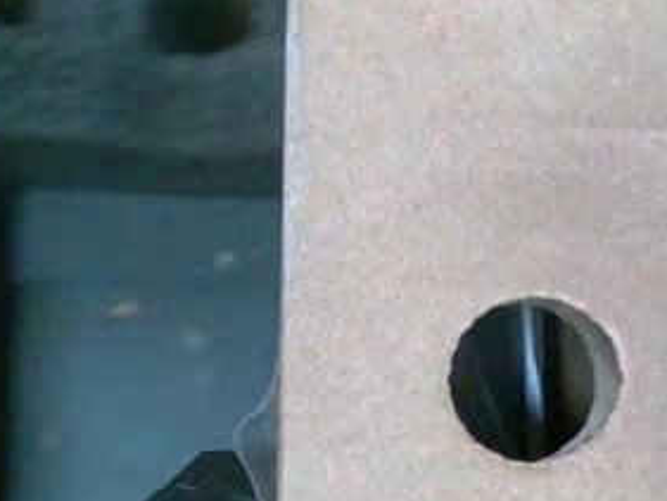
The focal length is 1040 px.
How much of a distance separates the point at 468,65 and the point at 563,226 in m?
0.023

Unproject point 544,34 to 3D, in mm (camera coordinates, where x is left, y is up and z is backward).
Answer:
(-26, 26, -128)

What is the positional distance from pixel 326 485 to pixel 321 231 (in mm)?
30

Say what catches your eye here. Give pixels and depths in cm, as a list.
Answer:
- box [494,162]: 12.5 cm

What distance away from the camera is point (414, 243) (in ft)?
0.404

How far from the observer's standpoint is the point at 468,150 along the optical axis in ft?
0.411

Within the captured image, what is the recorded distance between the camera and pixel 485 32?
0.128m

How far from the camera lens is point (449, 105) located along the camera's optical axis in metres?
0.126

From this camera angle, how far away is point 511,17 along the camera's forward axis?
128mm

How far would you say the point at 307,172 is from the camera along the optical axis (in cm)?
12.5

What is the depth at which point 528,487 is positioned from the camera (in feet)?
0.387

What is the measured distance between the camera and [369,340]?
0.398 feet

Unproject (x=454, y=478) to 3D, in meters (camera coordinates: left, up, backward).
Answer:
(-0.014, -0.027, -0.118)
